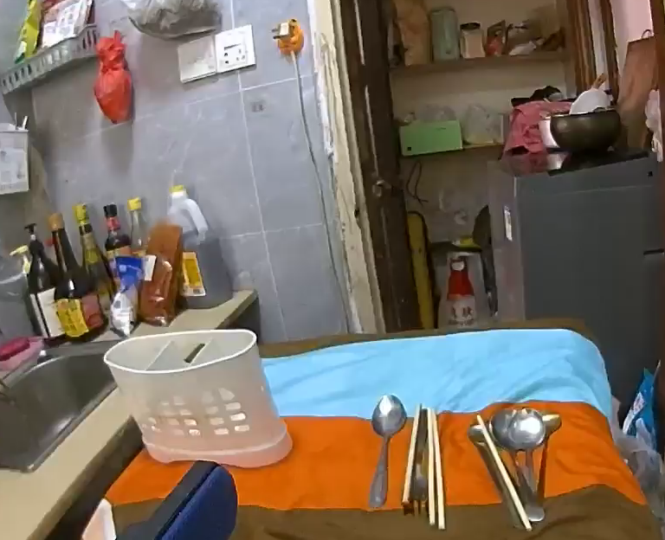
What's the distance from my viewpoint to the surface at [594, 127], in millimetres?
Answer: 1356
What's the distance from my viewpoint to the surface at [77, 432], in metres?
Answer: 0.662
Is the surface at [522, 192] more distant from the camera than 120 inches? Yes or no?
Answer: No.
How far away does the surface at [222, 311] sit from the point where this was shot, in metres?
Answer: 1.051
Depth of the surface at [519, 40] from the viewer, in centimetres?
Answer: 204.9
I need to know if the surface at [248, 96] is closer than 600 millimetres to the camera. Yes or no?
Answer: No.
